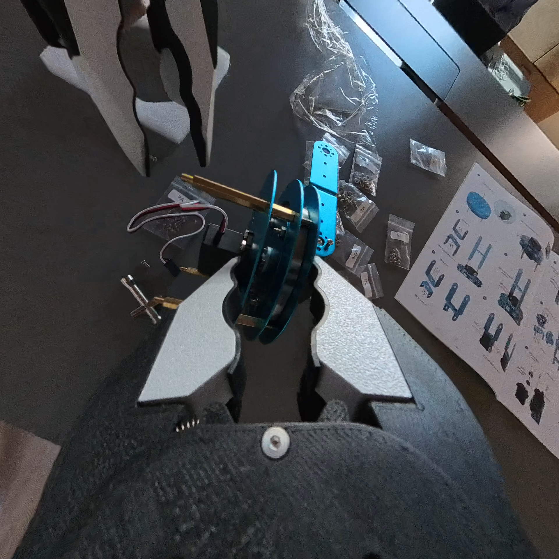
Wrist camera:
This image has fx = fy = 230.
1. In this picture, how far from the camera is the blue disc assembly located at (278, 257), in centimetres? No need to be exact. Tell me briefly.
Around 13cm.
2. In this picture, how far from the camera is the printed parts sheet located at (490, 287), in centimetres? No need to be exact. Tell me briefly.
Around 33cm.
3. In this picture, how far from the camera is the point at (368, 249), in centimetres? No need to be exact. Tell me briefly.
Around 28cm.
4. In this picture, how far from the camera is the black servo located at (225, 239), in centimetres? No need to be exact. Tell me briefly.
Around 16cm.
